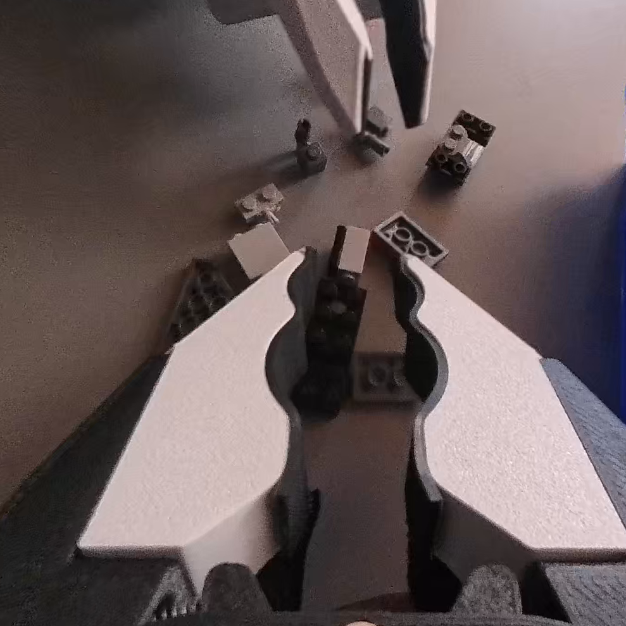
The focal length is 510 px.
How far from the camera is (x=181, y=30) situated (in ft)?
0.729

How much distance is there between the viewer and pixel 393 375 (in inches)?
6.32

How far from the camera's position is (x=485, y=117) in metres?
0.209

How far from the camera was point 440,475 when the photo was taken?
2.84 inches

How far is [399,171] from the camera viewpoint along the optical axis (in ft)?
0.649

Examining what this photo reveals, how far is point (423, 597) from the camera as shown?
0.143 metres

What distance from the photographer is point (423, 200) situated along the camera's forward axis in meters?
0.193

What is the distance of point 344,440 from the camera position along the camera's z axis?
0.160 m

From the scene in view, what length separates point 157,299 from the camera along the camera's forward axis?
176 millimetres
